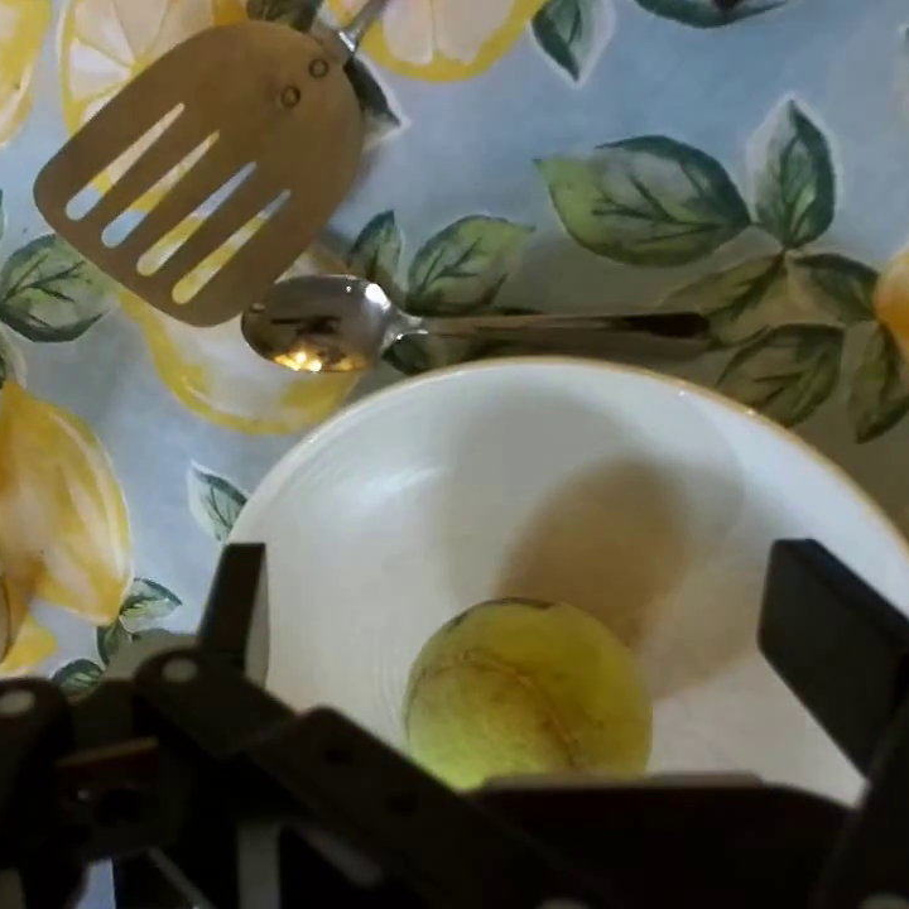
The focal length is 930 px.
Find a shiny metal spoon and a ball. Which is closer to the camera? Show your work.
Shiny metal spoon: at (326, 320), depth ≈ 26.4 cm
Ball: at (528, 702), depth ≈ 22.4 cm
Depths: 22.4 < 26.4
Closer to the camera: ball
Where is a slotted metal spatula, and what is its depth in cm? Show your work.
Location: (248, 90)
Endpoints: (163, 57), (327, 221)
Span in pixels = sqrt((327 - 163)^2 + (221 - 57)^2) = 232 px
Physical span ≈ 6.5 cm
Depth = focal length * physical span / span in pixels = 930 * 6.5 / 232 = 26.1 cm
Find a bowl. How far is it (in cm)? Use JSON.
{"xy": [568, 481], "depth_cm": 26.1}
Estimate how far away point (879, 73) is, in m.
0.218
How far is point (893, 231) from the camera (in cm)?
22.6
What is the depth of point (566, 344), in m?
0.261
